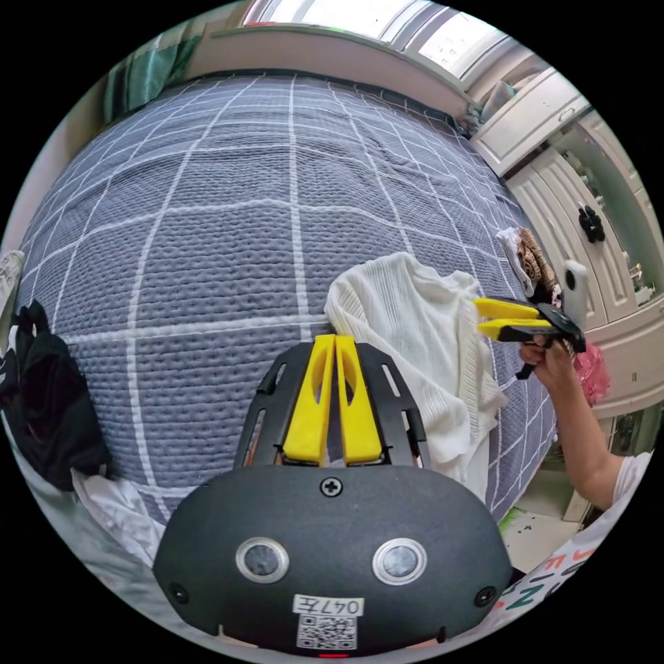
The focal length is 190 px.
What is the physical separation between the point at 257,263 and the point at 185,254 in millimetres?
80

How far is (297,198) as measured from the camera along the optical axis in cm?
21.1

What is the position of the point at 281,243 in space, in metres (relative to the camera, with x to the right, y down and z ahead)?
(-0.057, -0.100, 0.188)

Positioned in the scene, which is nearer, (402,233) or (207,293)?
(207,293)

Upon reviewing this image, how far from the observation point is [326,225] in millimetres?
216

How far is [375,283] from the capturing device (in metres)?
0.20

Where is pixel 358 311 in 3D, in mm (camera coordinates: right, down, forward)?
(22, -24, 181)

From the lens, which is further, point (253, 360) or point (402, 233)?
point (402, 233)

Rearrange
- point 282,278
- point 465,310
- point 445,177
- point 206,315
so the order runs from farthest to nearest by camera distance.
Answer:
1. point 445,177
2. point 465,310
3. point 282,278
4. point 206,315

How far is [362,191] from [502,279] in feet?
1.31

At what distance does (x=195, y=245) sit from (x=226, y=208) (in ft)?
0.20

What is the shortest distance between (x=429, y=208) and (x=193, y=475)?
546mm

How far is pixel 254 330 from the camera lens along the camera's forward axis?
0.16 meters

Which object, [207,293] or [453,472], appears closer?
[207,293]

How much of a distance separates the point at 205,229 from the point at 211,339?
125 mm

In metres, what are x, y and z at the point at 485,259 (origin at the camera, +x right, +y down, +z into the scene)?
(0.345, -0.179, 0.345)

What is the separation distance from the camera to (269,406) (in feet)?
0.25

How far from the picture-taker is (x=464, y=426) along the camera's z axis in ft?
0.65

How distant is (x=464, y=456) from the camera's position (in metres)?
0.20

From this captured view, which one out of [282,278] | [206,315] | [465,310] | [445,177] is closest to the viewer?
[206,315]

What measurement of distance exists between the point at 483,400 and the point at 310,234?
326 mm

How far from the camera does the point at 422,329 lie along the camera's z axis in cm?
22.0

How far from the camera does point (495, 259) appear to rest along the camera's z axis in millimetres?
374
